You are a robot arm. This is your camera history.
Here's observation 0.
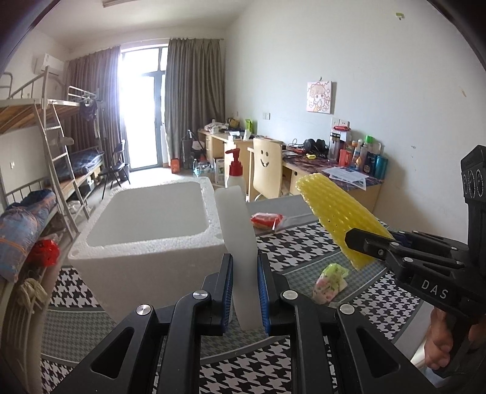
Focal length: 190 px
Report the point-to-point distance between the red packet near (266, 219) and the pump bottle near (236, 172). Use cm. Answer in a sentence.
The estimated distance from the pump bottle near (236, 172) to the red packet near (266, 219) is 16 centimetres.
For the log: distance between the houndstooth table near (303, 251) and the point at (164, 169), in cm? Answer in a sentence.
A string stretched from the houndstooth table near (303, 251) to the point at (164, 169) would measure 360 centimetres.
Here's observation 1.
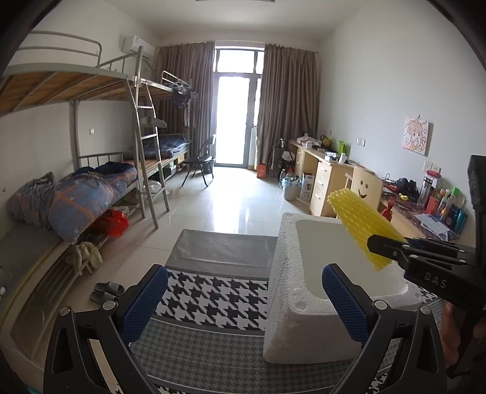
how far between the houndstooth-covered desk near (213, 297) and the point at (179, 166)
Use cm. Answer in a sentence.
The point at (179, 166) lies at a distance from the houndstooth-covered desk near (213, 297) of about 320 centimetres.
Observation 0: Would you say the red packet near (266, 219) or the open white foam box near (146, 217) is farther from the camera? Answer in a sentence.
Of the pair the red packet near (266, 219) and the open white foam box near (146, 217), the one farther out is the red packet.
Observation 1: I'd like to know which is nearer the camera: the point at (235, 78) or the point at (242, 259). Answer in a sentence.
Checking the point at (235, 78) against the point at (242, 259), the one with less depth is the point at (242, 259).
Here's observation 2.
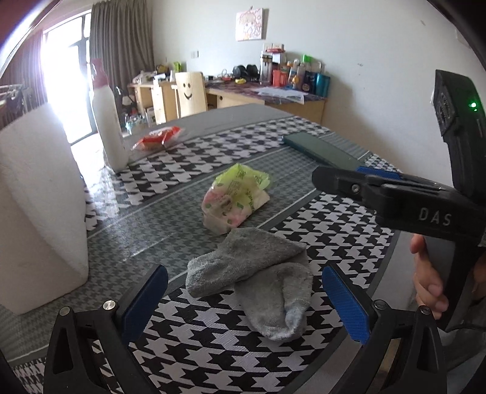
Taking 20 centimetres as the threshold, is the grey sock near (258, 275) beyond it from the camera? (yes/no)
no
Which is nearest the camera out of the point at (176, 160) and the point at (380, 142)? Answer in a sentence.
Between the point at (176, 160) and the point at (380, 142), the one that comes first in depth is the point at (176, 160).
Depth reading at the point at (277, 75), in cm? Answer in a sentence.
The camera sees the point at (277, 75) at a depth of 91 centimetres.
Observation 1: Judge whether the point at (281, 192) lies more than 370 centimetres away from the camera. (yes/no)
no
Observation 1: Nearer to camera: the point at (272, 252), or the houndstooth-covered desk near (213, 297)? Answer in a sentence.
Between the point at (272, 252) and the houndstooth-covered desk near (213, 297), the one more in the foreground is the houndstooth-covered desk near (213, 297).
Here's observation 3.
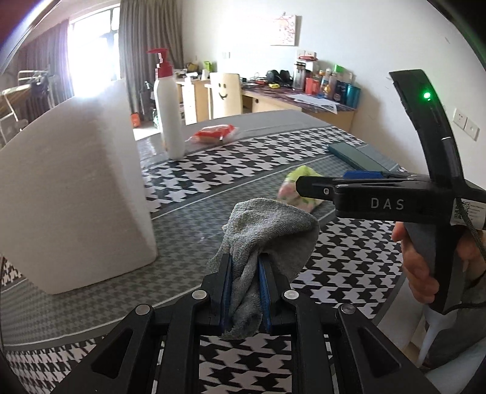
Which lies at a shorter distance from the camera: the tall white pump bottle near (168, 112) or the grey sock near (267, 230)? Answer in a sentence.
Of the tall white pump bottle near (168, 112) and the grey sock near (267, 230), the shallower in depth is the grey sock.
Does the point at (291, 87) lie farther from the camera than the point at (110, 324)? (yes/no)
yes
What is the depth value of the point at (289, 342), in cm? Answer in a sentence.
The point at (289, 342) has a depth from the camera of 12 centimetres.
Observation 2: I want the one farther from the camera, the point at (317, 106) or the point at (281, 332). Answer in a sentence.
Of the pair the point at (317, 106) and the point at (281, 332), the one farther out is the point at (317, 106).
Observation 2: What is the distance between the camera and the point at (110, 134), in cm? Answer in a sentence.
The point at (110, 134) sits 21 centimetres from the camera.
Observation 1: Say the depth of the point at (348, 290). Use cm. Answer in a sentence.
Relative to the camera, the point at (348, 290) sits at a depth of 8 centimetres.
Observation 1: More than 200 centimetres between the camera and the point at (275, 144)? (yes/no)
yes
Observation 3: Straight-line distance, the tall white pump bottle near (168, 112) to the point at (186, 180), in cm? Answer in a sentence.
The distance of the tall white pump bottle near (168, 112) from the point at (186, 180) is about 11 centimetres.
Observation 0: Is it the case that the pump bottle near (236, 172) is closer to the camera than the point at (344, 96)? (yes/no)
yes
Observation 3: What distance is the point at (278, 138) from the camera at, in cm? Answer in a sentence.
The camera is separated from the point at (278, 138) by 37 centimetres.
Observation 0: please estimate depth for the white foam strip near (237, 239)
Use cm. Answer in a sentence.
The distance between the lens and the white foam strip near (237, 239) is 13 centimetres.
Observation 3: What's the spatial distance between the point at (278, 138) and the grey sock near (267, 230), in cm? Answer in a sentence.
The direct distance between the point at (278, 138) and the grey sock near (267, 230) works out to 31 centimetres.
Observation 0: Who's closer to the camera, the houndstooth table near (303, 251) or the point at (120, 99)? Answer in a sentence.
Between the houndstooth table near (303, 251) and the point at (120, 99), the one more in the foreground is the houndstooth table near (303, 251).
